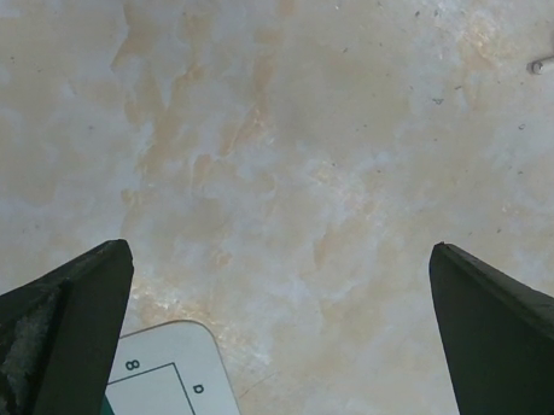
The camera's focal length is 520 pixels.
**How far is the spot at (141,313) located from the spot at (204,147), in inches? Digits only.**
3.4

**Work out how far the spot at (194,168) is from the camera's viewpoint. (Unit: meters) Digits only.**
0.236

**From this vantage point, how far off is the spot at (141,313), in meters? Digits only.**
0.252

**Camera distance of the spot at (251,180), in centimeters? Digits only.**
24.1

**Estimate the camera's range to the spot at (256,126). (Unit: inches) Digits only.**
9.2

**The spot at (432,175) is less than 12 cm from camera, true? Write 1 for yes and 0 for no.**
0

